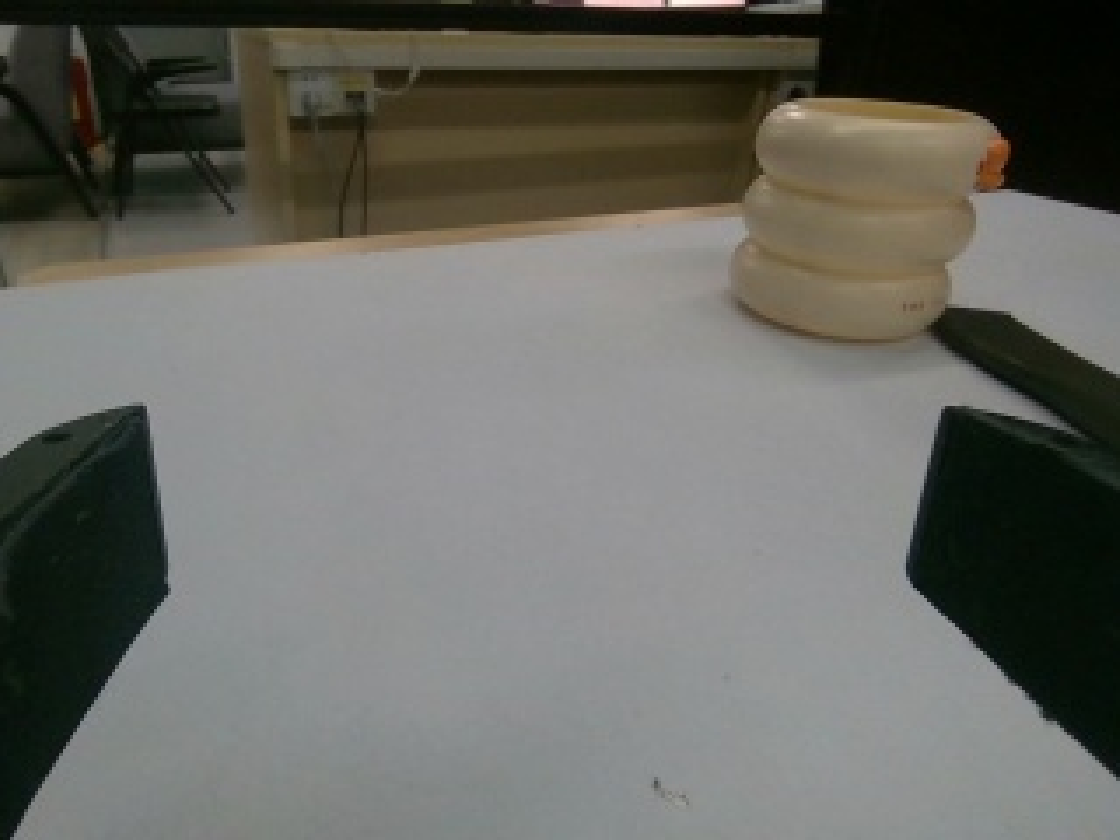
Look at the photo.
**gripper aperture needed for the cup? Report lengths in centimeters. Reply in plain English.**
From the image, the width of the cup is estimated at 9.9 cm.

